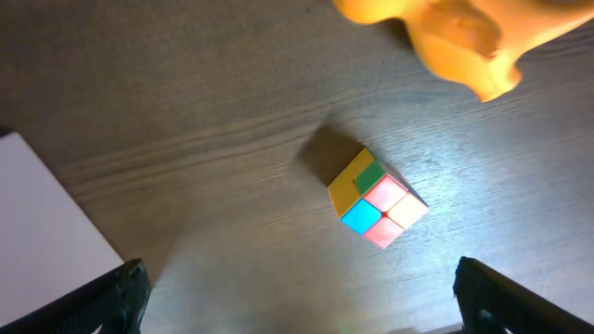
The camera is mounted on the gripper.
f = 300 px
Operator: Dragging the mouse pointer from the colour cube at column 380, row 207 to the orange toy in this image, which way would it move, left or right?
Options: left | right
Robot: right
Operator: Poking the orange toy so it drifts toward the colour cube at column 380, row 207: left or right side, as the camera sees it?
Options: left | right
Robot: right
